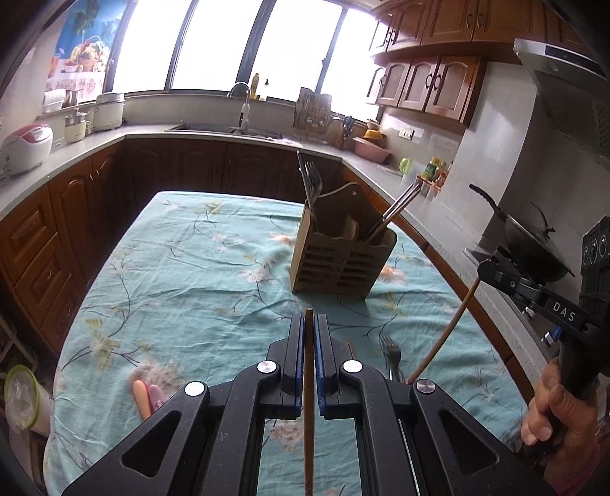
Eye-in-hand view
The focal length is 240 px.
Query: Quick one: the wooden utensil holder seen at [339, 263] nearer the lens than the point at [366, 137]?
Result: Yes
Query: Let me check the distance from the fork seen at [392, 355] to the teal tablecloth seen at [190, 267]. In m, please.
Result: Best guess: 0.408 m.
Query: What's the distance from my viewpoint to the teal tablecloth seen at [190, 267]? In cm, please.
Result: That's 42.4 cm.
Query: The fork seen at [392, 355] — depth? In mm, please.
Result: 379 mm from the camera.
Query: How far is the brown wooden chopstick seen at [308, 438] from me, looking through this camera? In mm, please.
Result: Roughly 110 mm from the viewpoint.
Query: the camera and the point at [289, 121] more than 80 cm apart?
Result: Yes
